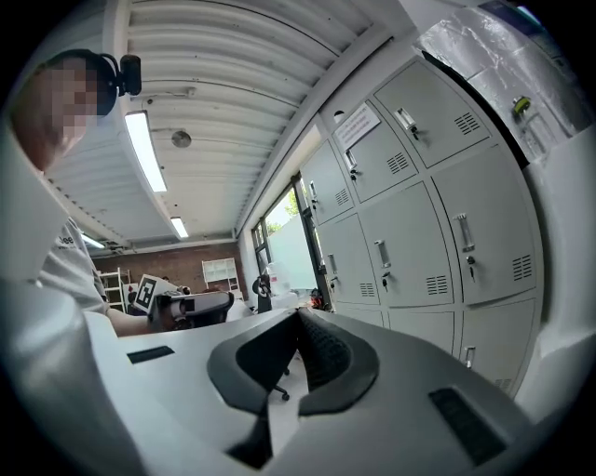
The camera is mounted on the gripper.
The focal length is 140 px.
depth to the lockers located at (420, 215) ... 38 centimetres
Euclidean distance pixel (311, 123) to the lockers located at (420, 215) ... 159 centimetres
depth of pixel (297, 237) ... 241 centimetres
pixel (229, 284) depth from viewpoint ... 426 centimetres
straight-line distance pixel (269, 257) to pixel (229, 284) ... 204 centimetres
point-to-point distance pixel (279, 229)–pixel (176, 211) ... 243 centimetres
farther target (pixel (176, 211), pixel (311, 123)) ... pixel (176, 211)
